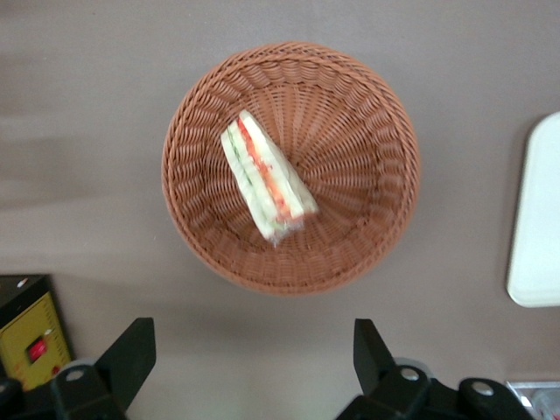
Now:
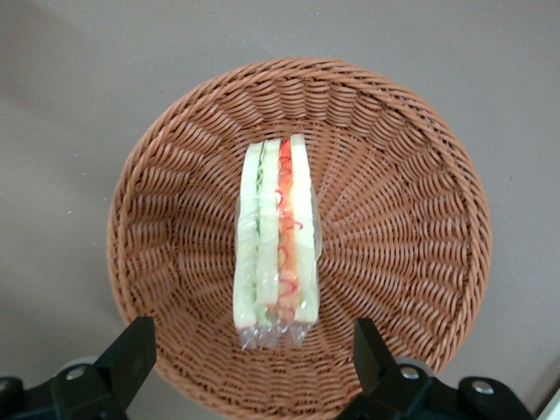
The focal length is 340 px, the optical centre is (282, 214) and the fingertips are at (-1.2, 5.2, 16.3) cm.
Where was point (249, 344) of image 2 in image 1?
[276, 242]
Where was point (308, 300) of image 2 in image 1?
[293, 204]
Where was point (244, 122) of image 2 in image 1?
[217, 110]
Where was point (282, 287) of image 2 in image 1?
[277, 205]
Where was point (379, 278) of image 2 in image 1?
[353, 182]
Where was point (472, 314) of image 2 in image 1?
[414, 190]
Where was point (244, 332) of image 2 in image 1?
[270, 239]
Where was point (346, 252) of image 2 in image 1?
[325, 170]
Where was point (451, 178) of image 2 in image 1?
[377, 99]
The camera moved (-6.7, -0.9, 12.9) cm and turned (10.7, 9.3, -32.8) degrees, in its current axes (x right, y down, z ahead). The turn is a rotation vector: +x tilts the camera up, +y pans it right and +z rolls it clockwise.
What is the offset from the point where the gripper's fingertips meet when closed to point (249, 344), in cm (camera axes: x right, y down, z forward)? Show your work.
Same point in image 1: (276, 242)
Lens distortion: small
With the camera's turn undone = (276, 242) rotated by (-10.7, -9.3, 32.8) degrees = (189, 281)
Disparity in y = 281 - 344 = -63 px
Pixels from centre = 281 - 214 = 67 px
Depth = (focal length · move down - pixels from centre · move ahead) / disparity = (340 · (-0.9) - 67 · 12.9) / (-63) = (-306 - 864.3) / (-63) = -1170.3 / (-63) = 18.6 cm
Right of the camera = (x - centre x) · depth / focal length = (249 - 282) · 18.6 / 340 = -1.8 cm
Down from the camera = (y - centre y) · depth / focal length = (344 - 214) · 18.6 / 340 = 7.1 cm
Offset = (right, down, depth) - fingertips = (-1.8, 7.1, 18.6) - (-1.2, 5.2, 16.3) = (-0.6, 1.9, 2.3) cm
Between the fingers? no
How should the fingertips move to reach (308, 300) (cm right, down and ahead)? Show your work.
Same point in image 1: (293, 204)
Lens distortion: small
With the camera's turn undone = (293, 204) rotated by (-10.7, -9.3, 32.8) degrees = (226, 257)
Disparity in x = 226 - 308 = -82 px
Pixels from centre = 226 - 282 = -56 px
Depth = (focal length · move right - pixels from centre · move ahead) / disparity = (340 · (-6.7) - (-56) · 12.9) / (-82) = (-2278 - (-722.4)) / (-82) = -1555.6 / (-82) = 19.0 cm
Right of the camera = (x - centre x) · depth / focal length = (308 - 282) · 19.0 / 340 = 1.5 cm
Down from the camera = (y - centre y) · depth / focal length = (300 - 214) · 19.0 / 340 = 4.8 cm
Offset = (right, down, depth) - fingertips = (1.5, 4.8, 19.0) - (-1.2, 5.2, 16.3) = (2.7, -0.4, 2.7) cm
Between the fingers? no
